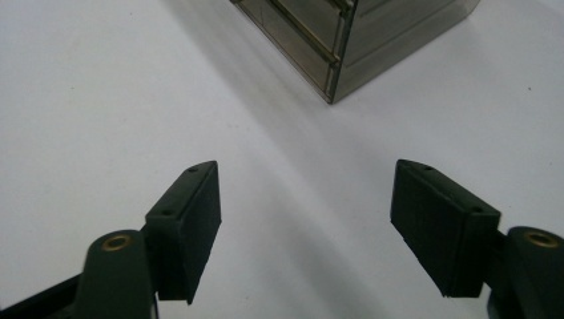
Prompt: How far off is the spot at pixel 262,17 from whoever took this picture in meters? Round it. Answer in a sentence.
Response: The camera is separated from the spot at pixel 262,17 by 0.20 meters.

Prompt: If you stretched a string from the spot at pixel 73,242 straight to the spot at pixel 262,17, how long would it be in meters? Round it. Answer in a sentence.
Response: The Euclidean distance from the spot at pixel 73,242 to the spot at pixel 262,17 measures 0.18 meters.

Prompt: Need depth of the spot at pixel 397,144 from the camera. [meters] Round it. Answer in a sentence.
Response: Looking through the camera, the spot at pixel 397,144 is about 0.18 meters away.

